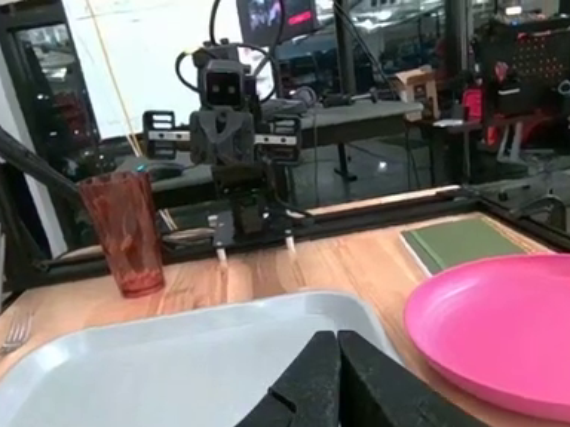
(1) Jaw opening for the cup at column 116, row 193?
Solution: 7.0 centimeters
